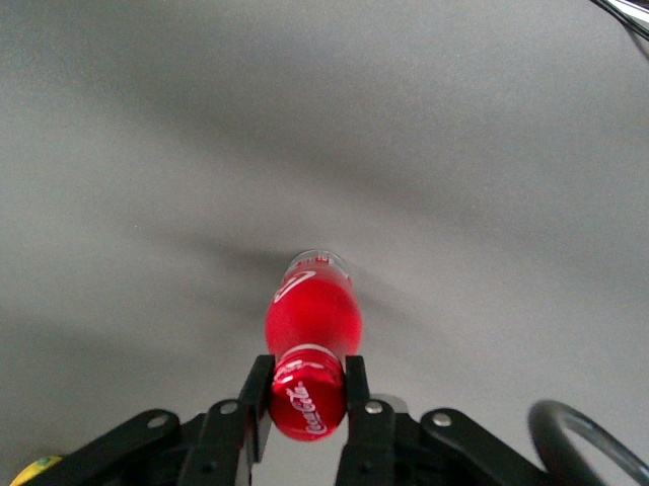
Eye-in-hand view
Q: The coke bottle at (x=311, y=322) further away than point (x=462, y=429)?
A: yes
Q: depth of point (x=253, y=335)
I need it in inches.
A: ~12.4 inches
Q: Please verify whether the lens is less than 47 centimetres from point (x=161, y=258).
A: yes
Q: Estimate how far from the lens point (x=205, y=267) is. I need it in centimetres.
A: ~30.5 centimetres
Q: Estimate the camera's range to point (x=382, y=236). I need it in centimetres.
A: ~30.6 centimetres
